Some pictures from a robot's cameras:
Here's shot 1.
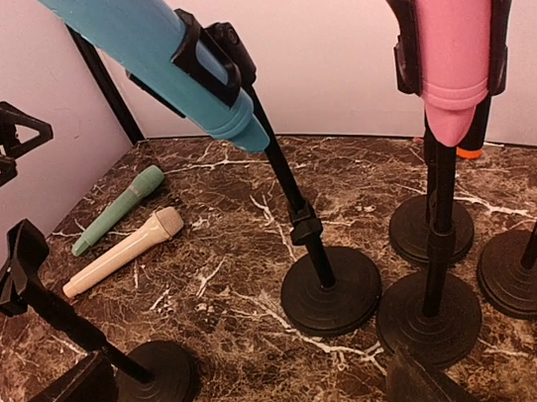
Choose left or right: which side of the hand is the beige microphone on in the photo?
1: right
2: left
2
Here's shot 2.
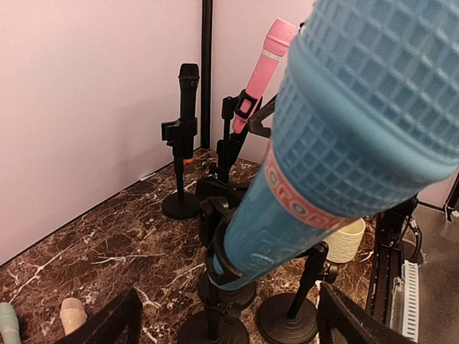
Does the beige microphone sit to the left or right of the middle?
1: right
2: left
2
